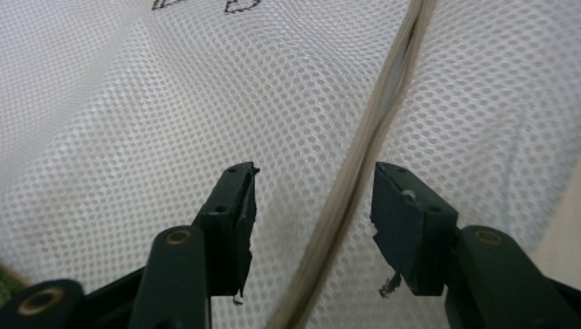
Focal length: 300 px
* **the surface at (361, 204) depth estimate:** 5.4 in
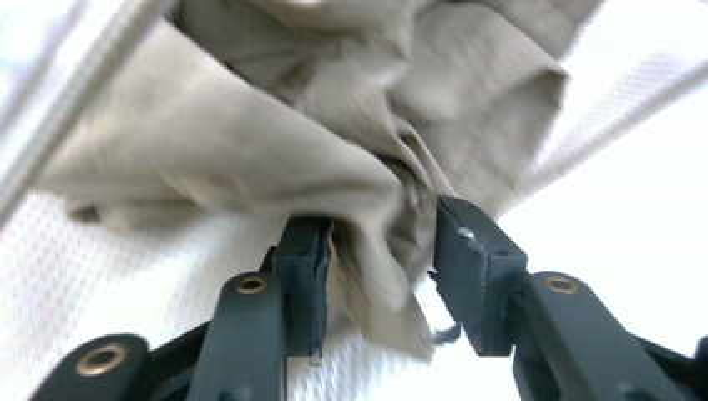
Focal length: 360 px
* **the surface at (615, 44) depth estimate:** 7.6 in
